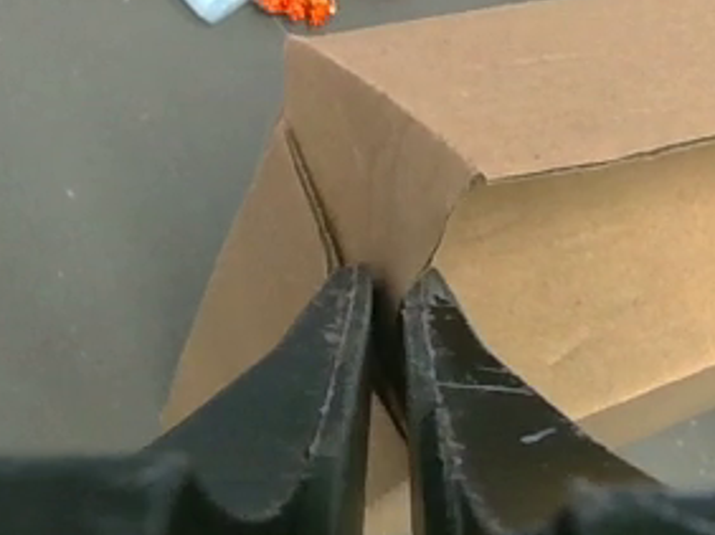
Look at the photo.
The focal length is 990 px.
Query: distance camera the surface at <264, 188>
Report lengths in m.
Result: 0.172 m
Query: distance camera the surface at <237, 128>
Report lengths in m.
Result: 0.357 m
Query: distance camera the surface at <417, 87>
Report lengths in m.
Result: 0.138 m
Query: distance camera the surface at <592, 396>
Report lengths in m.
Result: 0.167 m
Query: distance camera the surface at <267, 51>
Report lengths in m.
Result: 0.370 m
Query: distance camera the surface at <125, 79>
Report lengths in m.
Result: 0.350 m
